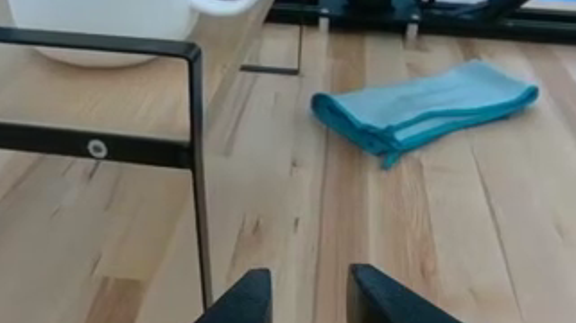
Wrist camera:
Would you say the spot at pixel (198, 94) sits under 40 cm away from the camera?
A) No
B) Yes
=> B) Yes
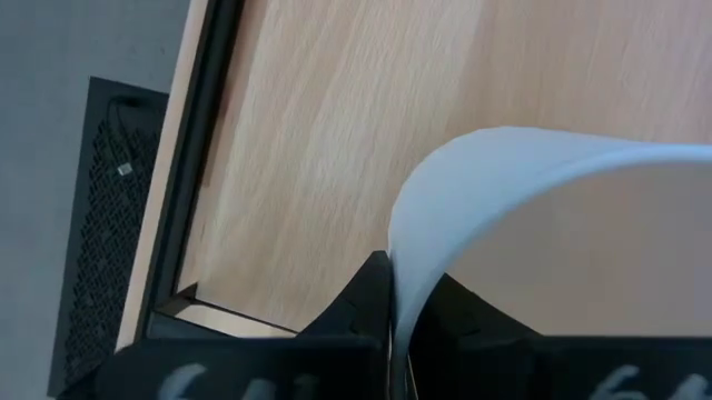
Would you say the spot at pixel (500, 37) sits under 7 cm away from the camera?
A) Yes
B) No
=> B) No
